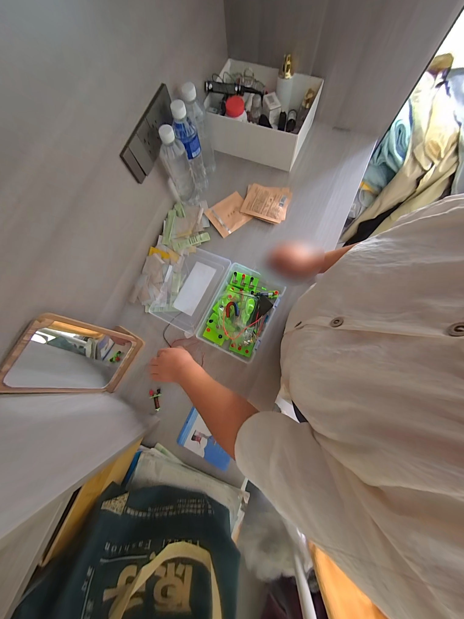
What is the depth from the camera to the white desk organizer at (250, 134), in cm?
62.9
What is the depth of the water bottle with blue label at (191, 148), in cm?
56.2
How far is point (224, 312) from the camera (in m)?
0.54
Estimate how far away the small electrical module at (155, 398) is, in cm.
55.2
